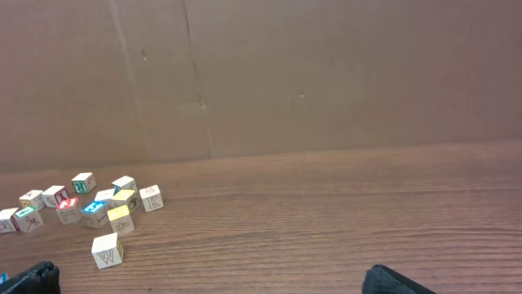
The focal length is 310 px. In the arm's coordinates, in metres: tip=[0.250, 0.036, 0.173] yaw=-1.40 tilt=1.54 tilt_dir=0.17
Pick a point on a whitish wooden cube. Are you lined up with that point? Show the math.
Whitish wooden cube: at (107, 245)
Spot straight below the gripper: below the picture
Gap right in the picture ≈ -0.168 m
Gap up in the picture ≈ 0.232 m
Picture right, in the arm's axes = (cos(yaw), sin(yaw)) = (cos(-1.40), sin(-1.40)) = (0.170, -0.985)
Picture up, in the arm's axes = (-sin(yaw), cos(yaw)) = (0.985, 0.170)
Move = gap right × picture right + gap up × picture up = -0.168 × (0.170, -0.985) + 0.232 × (0.985, 0.170) = (0.200, 0.205) m
Goal = tip + move = (0.250, 0.036) + (0.200, 0.205) = (0.450, 0.241) m
Length of the move = √(0.200² + 0.205²) = 0.286 m
Lined up (within 0.02 m)? 0.286 ≥ 0.02, so no
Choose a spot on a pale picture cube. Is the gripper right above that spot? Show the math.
Pale picture cube: at (149, 193)
Spot straight below the gripper: below the picture
Gap right in the picture ≈ -0.140 m
Gap up in the picture ≈ 0.356 m
Picture right, in the arm's axes = (cos(yaw), sin(yaw)) = (cos(-1.40), sin(-1.40)) = (0.170, -0.985)
Picture up, in the arm's axes = (-sin(yaw), cos(yaw)) = (0.985, 0.170)
Move = gap right × picture right + gap up × picture up = -0.140 × (0.170, -0.985) + 0.356 × (0.985, 0.170) = (0.327, 0.198) m
Goal = tip + move = (0.250, 0.036) + (0.327, 0.198) = (0.577, 0.234) m
Length of the move = √(0.327² + 0.198²) = 0.382 m
Lined up (within 0.02 m)? 0.382 ≥ 0.02, so no
